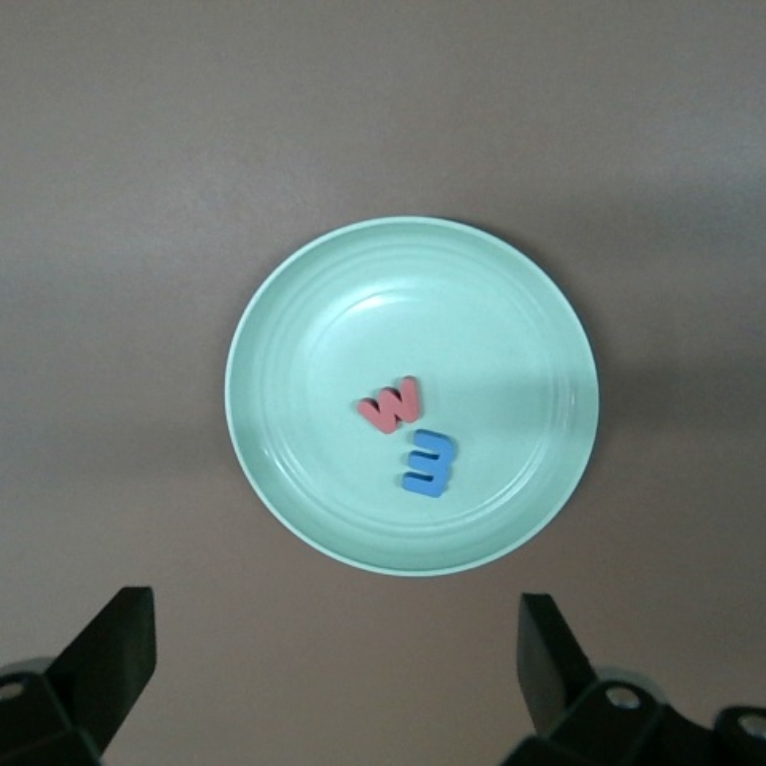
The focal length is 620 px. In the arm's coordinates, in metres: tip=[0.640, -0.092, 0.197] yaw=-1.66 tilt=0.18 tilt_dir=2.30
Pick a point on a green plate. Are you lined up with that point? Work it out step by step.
Green plate: pixel (433, 302)
Where the gripper would land: (401, 425)
Offset right in the image ≈ 0.018 m
Offset up in the image ≈ 0.069 m
Image right, in the arm's axes = (cos(yaw), sin(yaw)) = (cos(-1.66), sin(-1.66)) = (-0.089, -0.996)
Image up, in the arm's axes = (-sin(yaw), cos(yaw)) = (0.996, -0.089)
Move = offset right * image right + offset up * image up = 0.018 * (-0.089, -0.996) + 0.069 * (0.996, -0.089) = (0.067, -0.024) m
Target = tip + move = (0.640, -0.092) + (0.067, -0.024) = (0.707, -0.116) m
Length of the move = sqrt(0.067^2 + (-0.024)^2) = 0.071 m
Lined up (within 0.02 m)? 0.071 >= 0.02, so no
